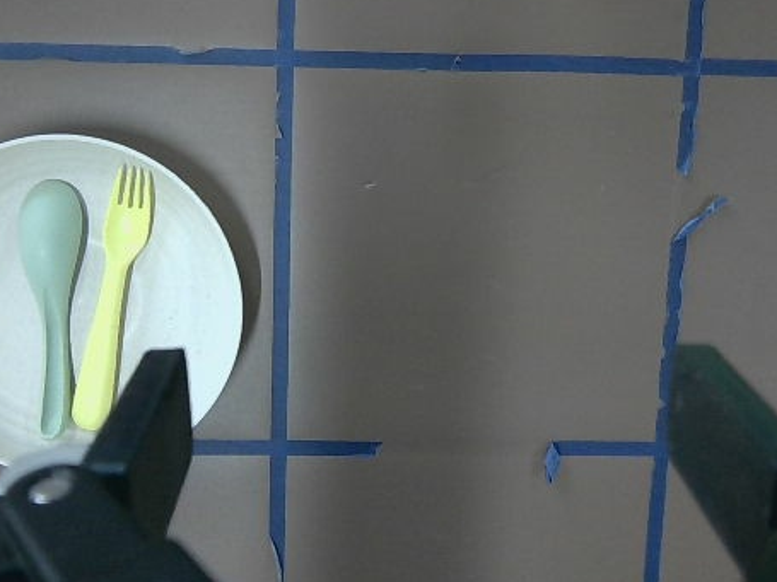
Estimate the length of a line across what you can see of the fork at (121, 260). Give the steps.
Real size ~ 15.4 cm
Edges: (91, 428), (138, 168)
Size in the image = sqrt((138 - 91)**2 + (428 - 168)**2) = 264 px
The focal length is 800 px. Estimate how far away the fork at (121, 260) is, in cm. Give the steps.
Distance from the camera = focal length * real size / size in the image = 800 * 15.4 / 264 = 46.7 cm
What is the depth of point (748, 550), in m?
0.11
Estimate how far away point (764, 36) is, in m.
0.47
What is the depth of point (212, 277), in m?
0.47
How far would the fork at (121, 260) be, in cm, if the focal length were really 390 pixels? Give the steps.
Distance from the camera = focal length * real size / size in the image = 390 * 15.4 / 264 = 22.8 cm
